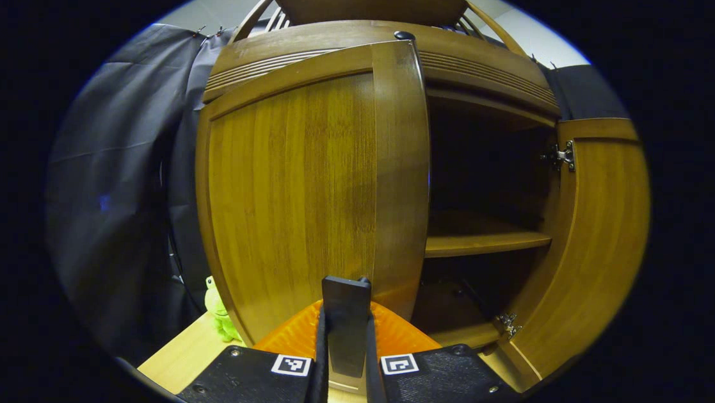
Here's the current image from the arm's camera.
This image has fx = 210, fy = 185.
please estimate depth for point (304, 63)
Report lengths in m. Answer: 0.112
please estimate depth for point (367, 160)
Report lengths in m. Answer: 0.122
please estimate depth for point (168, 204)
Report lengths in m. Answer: 0.423
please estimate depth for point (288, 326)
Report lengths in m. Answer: 0.087
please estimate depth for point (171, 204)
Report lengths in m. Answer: 0.432
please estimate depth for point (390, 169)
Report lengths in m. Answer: 0.104
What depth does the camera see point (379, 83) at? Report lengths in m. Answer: 0.099
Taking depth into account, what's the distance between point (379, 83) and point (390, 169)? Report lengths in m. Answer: 0.058
